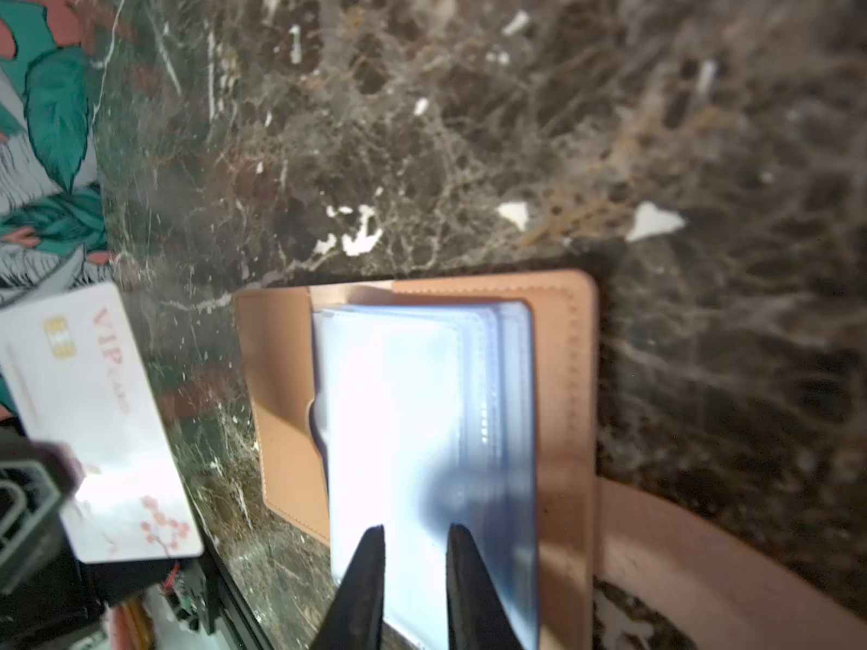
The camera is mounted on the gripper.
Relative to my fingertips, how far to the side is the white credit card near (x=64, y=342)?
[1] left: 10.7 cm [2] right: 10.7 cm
1
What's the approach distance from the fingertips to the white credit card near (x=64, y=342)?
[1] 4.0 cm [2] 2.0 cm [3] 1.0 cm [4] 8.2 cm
1
